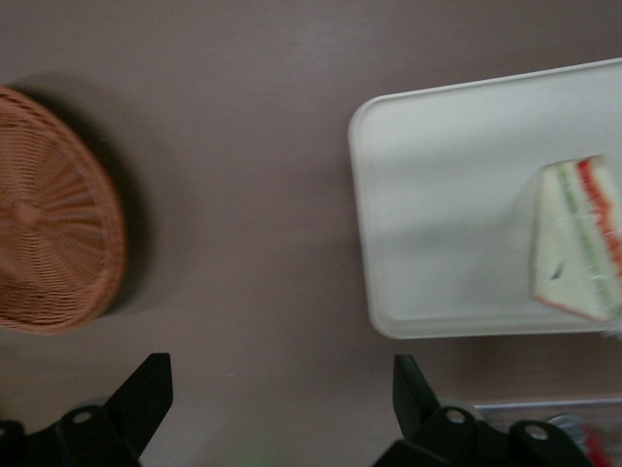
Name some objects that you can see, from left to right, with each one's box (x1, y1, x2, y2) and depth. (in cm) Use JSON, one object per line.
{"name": "brown wicker basket", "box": [0, 87, 126, 334], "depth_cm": 46.1}
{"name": "white tray", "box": [350, 59, 622, 339], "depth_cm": 37.2}

